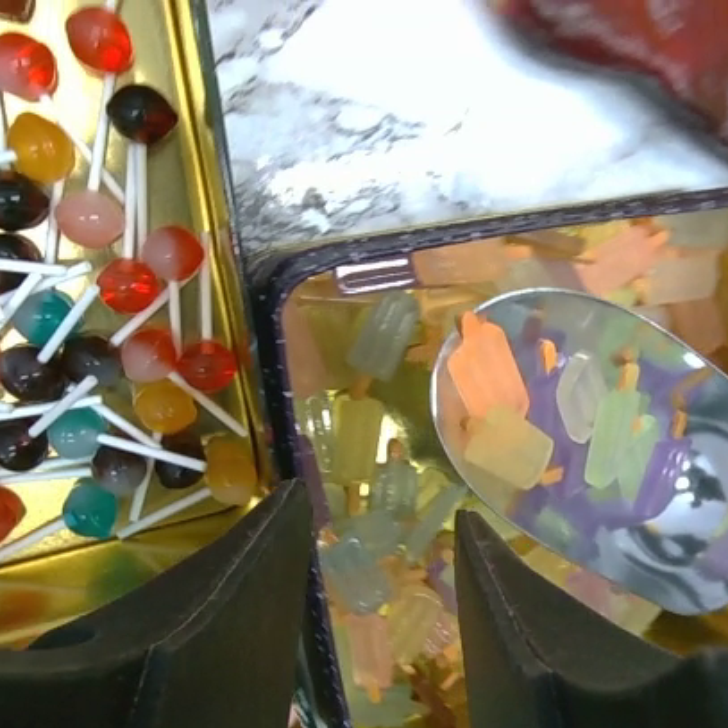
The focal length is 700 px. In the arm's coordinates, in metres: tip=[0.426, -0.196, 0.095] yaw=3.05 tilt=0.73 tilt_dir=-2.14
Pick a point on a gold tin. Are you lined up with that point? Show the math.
Gold tin: at (61, 580)
Spot straight below the gripper: (312, 463)
Gap right in the picture: about -0.068 m
Gap up in the picture: about -0.029 m
Picture right, in the arm's axes = (cos(yaw), sin(yaw)) = (cos(3.05), sin(3.05)) = (-0.996, 0.091)
Picture up, in the arm's axes = (-sin(yaw), cos(yaw)) = (-0.091, -0.996)
Move = gap right * picture right + gap up * picture up = -0.068 * (-0.996, 0.091) + (-0.029) * (-0.091, -0.996) = (0.070, 0.023) m
Target = tip + move = (0.426, -0.196) + (0.070, 0.023) = (0.496, -0.173) m
Length of the move = sqrt(0.070^2 + 0.023^2) = 0.074 m
Lined up (within 0.02 m)? 0.074 >= 0.02, so no
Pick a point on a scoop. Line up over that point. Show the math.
Scoop: at (644, 465)
Spot straight below the gripper: (312, 463)
Gap right in the picture: about 0.075 m
Gap up in the picture: about 0.003 m
Picture right, in the arm's axes = (cos(yaw), sin(yaw)) = (cos(3.05), sin(3.05)) = (-0.996, 0.091)
Picture up, in the arm's axes = (-sin(yaw), cos(yaw)) = (-0.091, -0.996)
Move = gap right * picture right + gap up * picture up = 0.075 * (-0.996, 0.091) + 0.003 * (-0.091, -0.996) = (-0.075, 0.004) m
Target = tip + move = (0.426, -0.196) + (-0.075, 0.004) = (0.351, -0.192) m
Length of the move = sqrt((-0.075)^2 + 0.004^2) = 0.075 m
Lined up before moving (within 0.02 m)? 0.075 >= 0.02, so no
